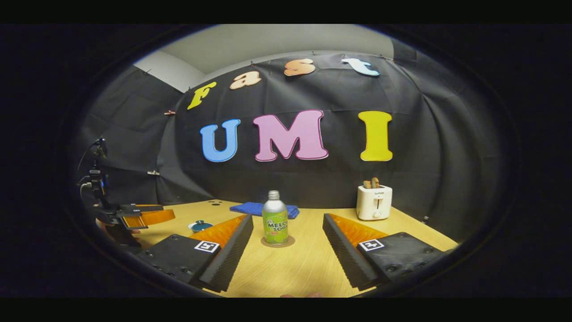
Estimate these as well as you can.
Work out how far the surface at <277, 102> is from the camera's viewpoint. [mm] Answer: 602mm
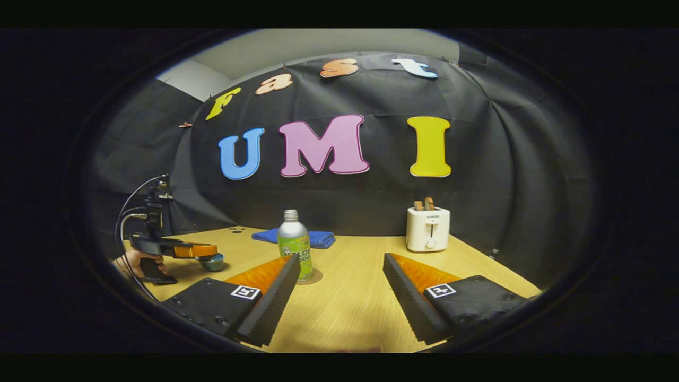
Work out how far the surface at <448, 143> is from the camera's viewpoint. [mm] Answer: 467mm
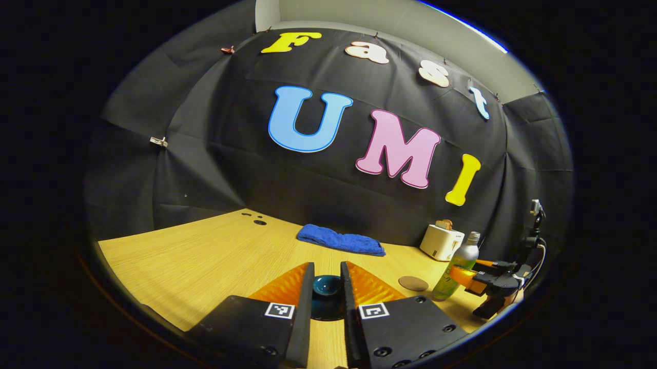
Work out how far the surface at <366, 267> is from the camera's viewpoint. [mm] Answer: 451mm
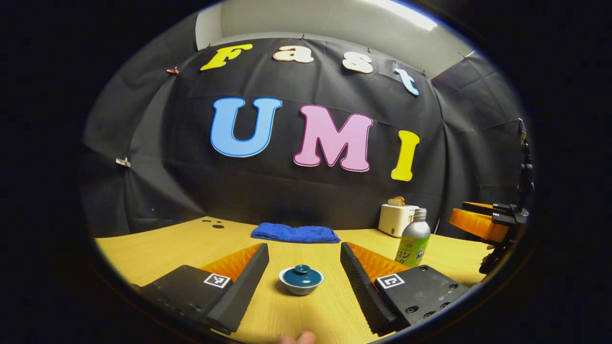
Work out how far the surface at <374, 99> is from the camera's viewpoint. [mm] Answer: 736mm
